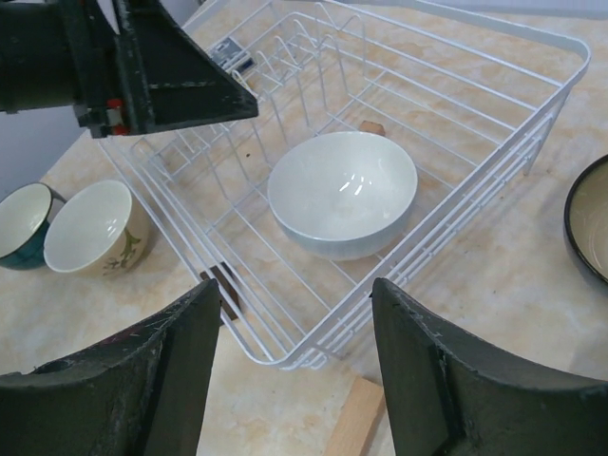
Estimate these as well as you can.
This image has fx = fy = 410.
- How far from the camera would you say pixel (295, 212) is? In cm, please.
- Roughly 33.1 cm from the viewpoint.
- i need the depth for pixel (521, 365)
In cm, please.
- The camera is 7.5 cm from pixel (521, 365).
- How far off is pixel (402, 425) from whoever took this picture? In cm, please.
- Maybe 10.7 cm.
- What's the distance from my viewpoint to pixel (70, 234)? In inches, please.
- 18.8 in from the camera.
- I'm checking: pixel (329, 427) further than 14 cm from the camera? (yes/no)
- yes
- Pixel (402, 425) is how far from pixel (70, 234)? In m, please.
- Looks like 0.477 m.
